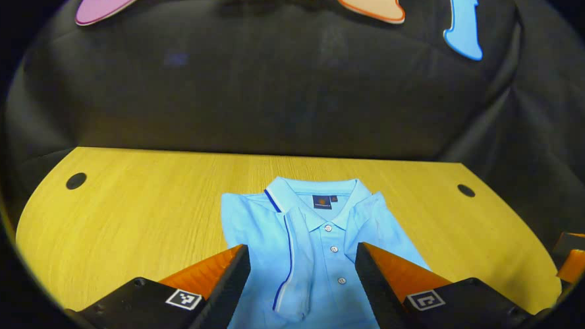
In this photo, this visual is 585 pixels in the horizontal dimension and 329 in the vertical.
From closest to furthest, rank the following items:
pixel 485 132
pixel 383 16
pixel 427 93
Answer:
pixel 383 16 → pixel 427 93 → pixel 485 132

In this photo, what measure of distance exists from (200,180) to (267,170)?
111 millimetres

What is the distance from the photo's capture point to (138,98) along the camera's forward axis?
0.272 m

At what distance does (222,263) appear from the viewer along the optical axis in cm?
11.5

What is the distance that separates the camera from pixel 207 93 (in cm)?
30.0

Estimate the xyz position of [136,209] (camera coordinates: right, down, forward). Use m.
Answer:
(-0.204, 0.066, 0.213)

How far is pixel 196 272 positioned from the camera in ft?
0.323

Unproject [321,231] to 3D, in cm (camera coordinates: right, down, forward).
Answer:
(3.2, 8.5, 22.5)

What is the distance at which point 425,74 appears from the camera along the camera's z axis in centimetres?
31.4

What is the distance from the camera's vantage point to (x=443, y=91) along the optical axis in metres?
0.338

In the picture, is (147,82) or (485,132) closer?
(147,82)

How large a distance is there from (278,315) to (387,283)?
4.31 inches

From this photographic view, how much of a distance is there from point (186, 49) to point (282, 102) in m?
0.188

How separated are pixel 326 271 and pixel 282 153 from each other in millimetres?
265

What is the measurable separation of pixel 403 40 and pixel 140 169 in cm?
52.0

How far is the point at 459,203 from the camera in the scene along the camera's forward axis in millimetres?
296

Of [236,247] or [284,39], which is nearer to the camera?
[236,247]

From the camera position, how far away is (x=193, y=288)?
8.1 cm

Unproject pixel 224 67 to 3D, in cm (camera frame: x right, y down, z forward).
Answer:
(-10.7, -16.7, 27.9)

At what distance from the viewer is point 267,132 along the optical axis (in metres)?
0.366

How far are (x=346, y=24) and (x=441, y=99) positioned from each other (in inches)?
10.61

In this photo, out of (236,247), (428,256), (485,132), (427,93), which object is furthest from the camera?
(485,132)
